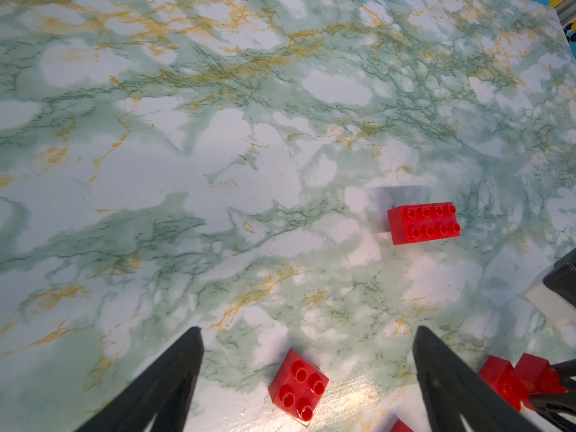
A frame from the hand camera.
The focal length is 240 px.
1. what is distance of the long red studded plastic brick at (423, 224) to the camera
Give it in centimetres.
21cm
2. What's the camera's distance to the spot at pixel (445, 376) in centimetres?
7cm
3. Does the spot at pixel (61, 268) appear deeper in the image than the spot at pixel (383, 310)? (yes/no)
No
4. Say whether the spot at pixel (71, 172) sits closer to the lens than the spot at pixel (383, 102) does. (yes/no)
Yes
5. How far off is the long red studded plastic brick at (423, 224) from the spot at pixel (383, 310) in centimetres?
8cm
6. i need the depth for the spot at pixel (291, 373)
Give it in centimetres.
18cm
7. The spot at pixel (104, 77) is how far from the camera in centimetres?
20cm
